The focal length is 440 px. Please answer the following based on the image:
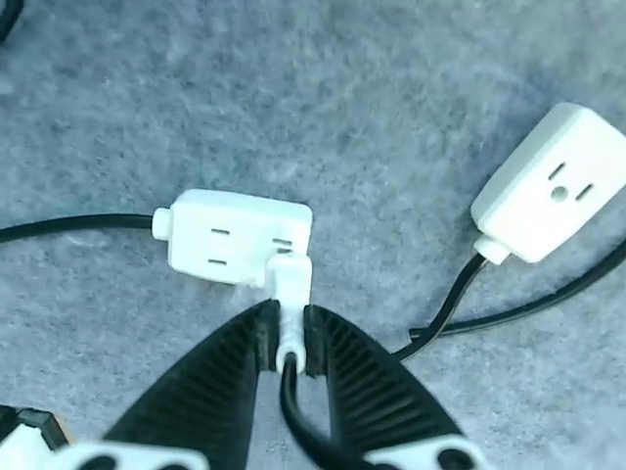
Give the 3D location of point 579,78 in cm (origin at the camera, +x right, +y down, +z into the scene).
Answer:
(8.5, -5.3, 14.9)

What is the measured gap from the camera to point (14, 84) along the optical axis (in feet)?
0.519

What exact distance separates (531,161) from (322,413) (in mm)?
143

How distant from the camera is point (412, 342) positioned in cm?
18.9

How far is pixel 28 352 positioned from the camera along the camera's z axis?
201 millimetres

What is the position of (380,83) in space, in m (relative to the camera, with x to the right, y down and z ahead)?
(0.019, -0.052, 0.152)

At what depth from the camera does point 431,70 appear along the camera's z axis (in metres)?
0.150

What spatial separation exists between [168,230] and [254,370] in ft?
0.256

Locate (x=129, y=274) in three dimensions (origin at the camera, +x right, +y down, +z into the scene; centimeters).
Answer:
(-8.2, 1.6, 18.4)

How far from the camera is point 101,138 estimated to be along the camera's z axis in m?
0.164

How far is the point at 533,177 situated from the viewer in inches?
5.67

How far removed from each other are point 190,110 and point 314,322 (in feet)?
0.295

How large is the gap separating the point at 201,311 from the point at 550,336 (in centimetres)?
14.8

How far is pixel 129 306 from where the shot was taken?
19.0cm

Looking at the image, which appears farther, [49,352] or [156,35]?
[49,352]

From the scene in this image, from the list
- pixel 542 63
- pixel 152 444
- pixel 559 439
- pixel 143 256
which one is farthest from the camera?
pixel 559 439

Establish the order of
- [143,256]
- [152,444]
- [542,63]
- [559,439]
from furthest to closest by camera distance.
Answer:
[559,439]
[143,256]
[542,63]
[152,444]

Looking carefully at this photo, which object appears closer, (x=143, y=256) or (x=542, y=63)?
(x=542, y=63)

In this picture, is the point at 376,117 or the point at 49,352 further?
the point at 49,352

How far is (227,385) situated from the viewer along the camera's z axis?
0.096 metres

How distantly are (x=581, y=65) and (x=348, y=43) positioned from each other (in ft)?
0.255

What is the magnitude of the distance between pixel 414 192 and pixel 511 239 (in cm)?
3.8

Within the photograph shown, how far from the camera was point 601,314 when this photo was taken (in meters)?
0.181
